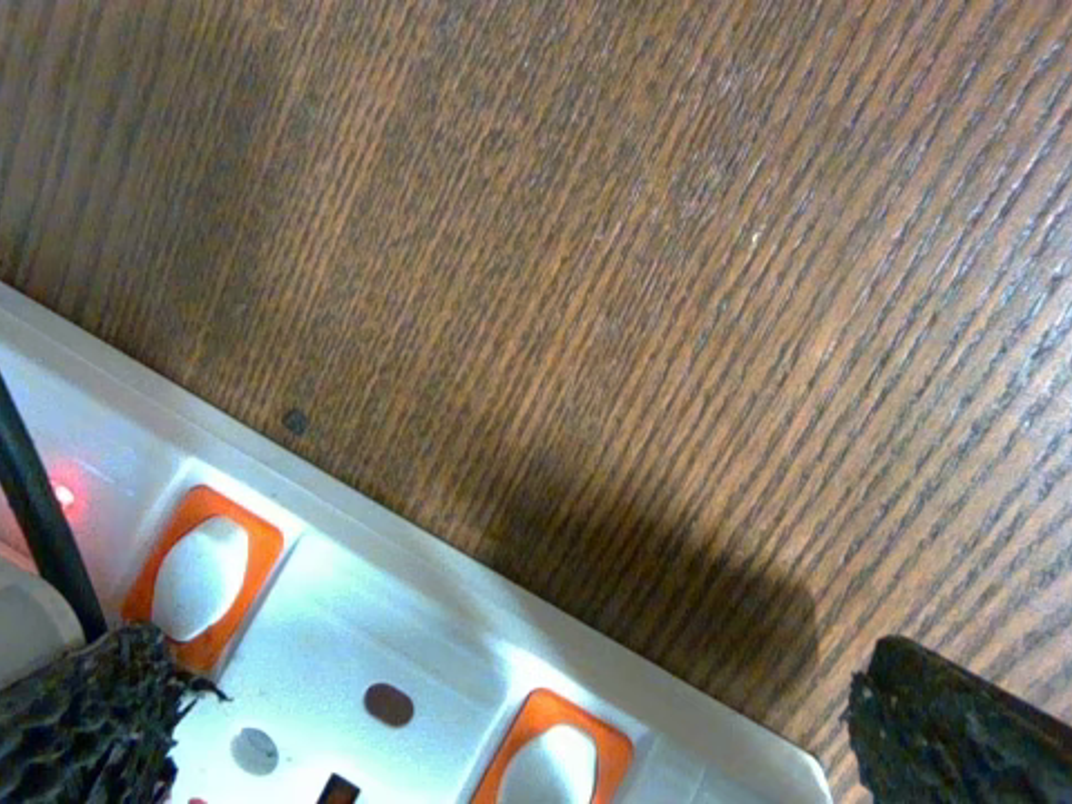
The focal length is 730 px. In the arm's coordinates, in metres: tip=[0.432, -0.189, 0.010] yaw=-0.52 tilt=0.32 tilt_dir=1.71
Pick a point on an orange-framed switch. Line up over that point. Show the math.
Orange-framed switch: at (208, 521)
Spot straight below the gripper: (521, 665)
Error right in the picture ≈ -0.042 m
Error up in the picture ≈ 0.017 m
Picture right, in the arm's axes = (cos(yaw), sin(yaw)) = (cos(-0.52), sin(-0.52)) = (0.868, -0.497)
Picture up, in the arm's axes = (-sin(yaw), cos(yaw)) = (0.497, 0.868)
Move = error right * picture right + error up * picture up = -0.042 * (0.868, -0.497) + 0.017 * (0.497, 0.868) = (-0.028, 0.036) m
Target = tip + move = (0.432, -0.189) + (-0.028, 0.036) = (0.404, -0.153) m
Distance to move = sqrt((-0.028)^2 + 0.036^2) = 0.046 m
Lined up to begin with (within 0.02 m)? 0.046 >= 0.02, so no
